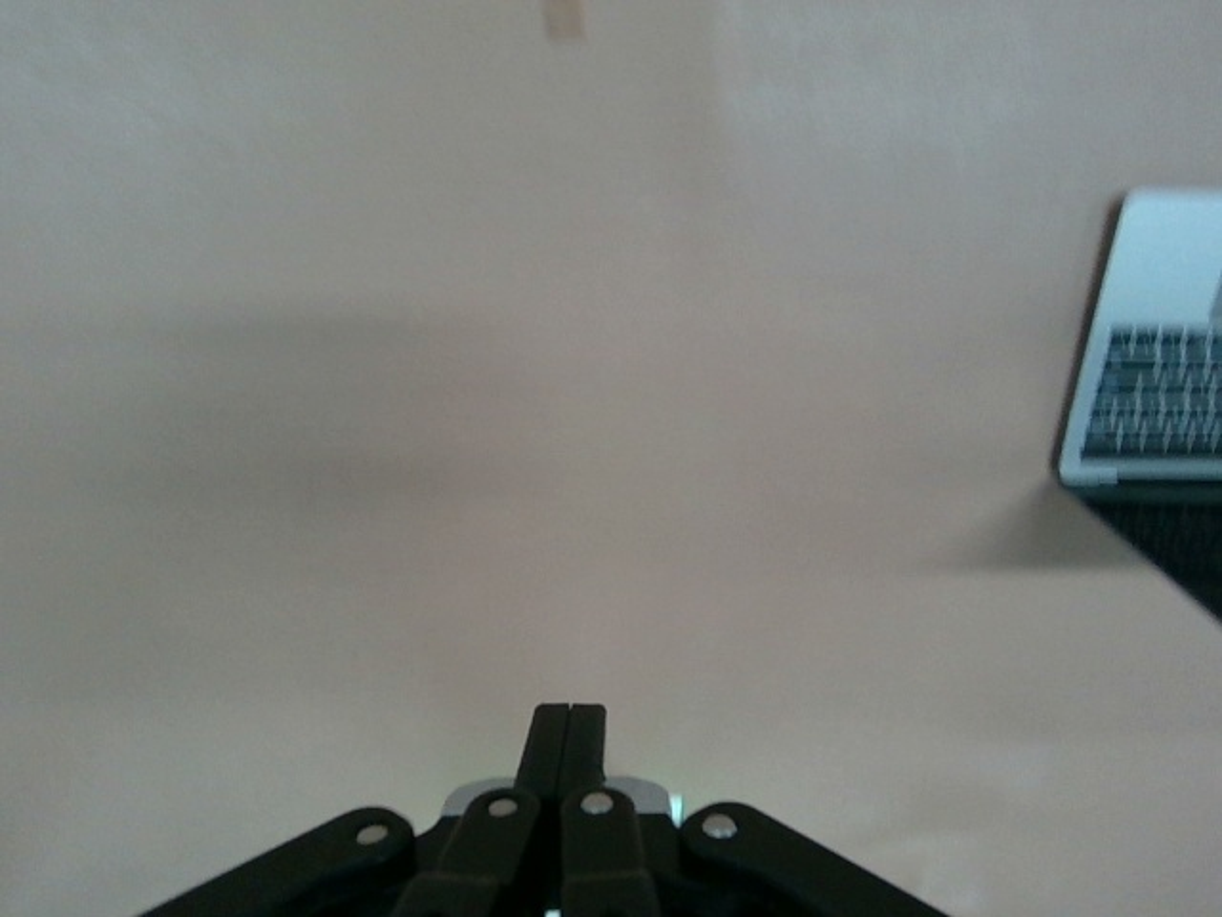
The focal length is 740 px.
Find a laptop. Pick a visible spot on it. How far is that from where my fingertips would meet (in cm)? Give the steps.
Where the fingertips would meet: pixel (570, 746), depth ≈ 16.4 cm
Laptop: pixel (1138, 457), depth ≈ 56.9 cm
Forward = object depth - fingertip depth = 56.9 - 16.4 = 40.5 cm
Right of the fingertips ≈ 41.5 cm
Down from the fingertips ≈ -6.9 cm
Straight-line distance = sqrt(forward^2 + right^2 + down^2) = sqrt(40.5^2 + 41.5^2 + (-6.9)^2) = 58.4 cm
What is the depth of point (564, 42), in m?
0.460
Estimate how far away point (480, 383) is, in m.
0.537
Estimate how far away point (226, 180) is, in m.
0.483
